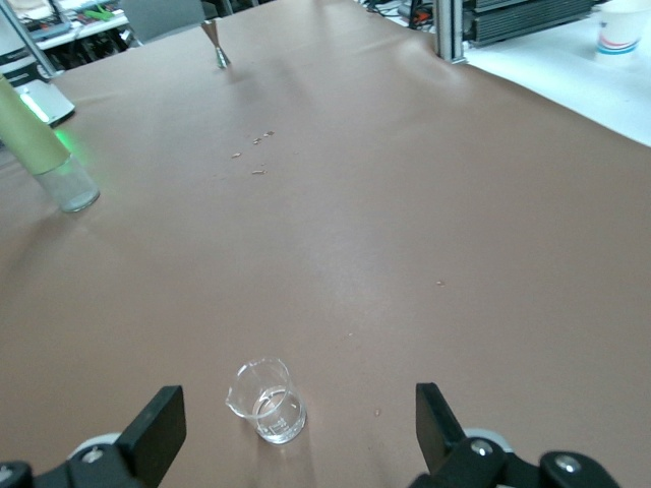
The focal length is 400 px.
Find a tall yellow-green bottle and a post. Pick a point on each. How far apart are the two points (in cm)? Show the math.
Tall yellow-green bottle: pixel (46, 142), depth ≈ 63.1 cm
Post: pixel (451, 32), depth ≈ 74.5 cm
Difference across the image ≈ 73.1 cm
Depth difference = 74.5 - 63.1 = 11.4 cm
Straight-line distance = √(difference across the image² + depth difference²) = √(73.1² + 11.4²) = 74.0 cm
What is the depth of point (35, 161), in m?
0.627
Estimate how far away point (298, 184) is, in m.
0.600
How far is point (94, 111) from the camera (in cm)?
111.0
